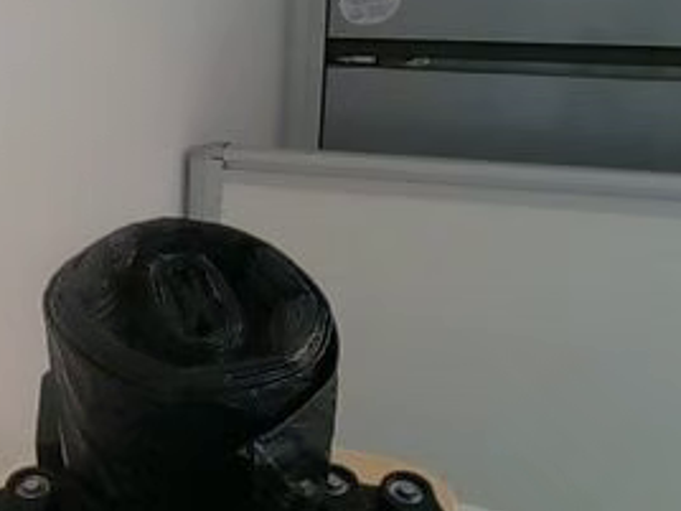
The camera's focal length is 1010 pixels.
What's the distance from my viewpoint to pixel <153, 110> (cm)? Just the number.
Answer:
84.3
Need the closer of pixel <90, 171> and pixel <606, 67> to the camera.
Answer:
pixel <90, 171>
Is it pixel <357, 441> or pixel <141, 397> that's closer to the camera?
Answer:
pixel <141, 397>
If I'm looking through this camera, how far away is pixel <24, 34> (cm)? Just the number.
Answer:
64.5
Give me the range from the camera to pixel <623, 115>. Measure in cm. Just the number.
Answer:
113.3
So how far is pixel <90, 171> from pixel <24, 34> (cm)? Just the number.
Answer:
13.2
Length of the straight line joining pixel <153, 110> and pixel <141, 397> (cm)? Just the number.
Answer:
74.0
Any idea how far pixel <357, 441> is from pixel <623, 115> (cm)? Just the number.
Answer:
46.6
